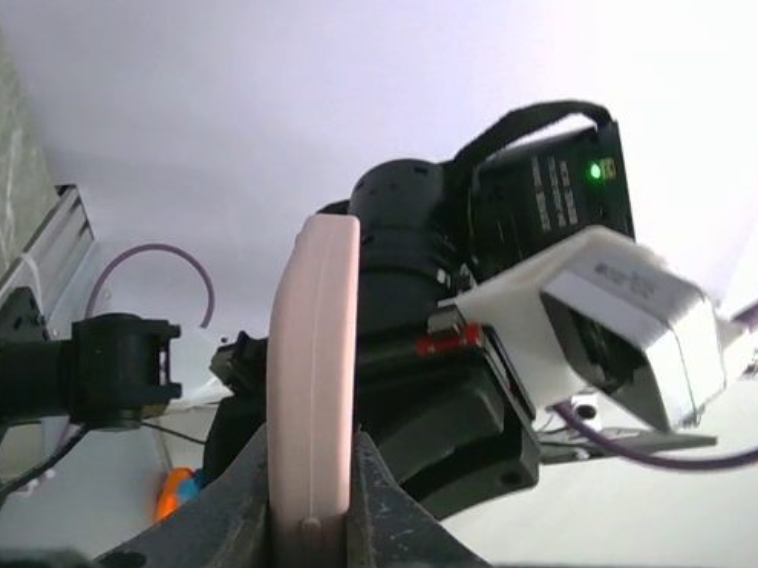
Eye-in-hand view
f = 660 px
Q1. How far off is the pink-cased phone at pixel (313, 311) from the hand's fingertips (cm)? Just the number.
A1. 5.6

